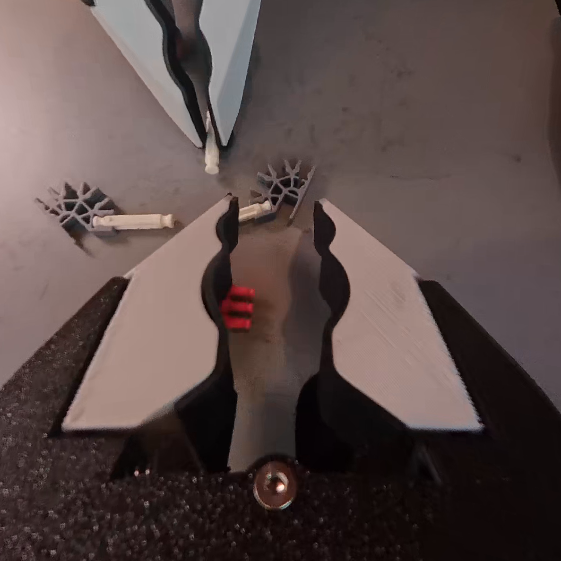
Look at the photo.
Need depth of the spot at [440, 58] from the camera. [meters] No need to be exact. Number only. 0.19
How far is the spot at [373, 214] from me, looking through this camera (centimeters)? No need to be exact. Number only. 17
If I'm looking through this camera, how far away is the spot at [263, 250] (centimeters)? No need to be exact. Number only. 17
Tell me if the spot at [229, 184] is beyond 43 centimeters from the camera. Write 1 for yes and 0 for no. 0
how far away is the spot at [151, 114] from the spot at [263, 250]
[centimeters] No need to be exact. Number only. 9
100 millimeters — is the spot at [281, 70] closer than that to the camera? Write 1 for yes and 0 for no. 0
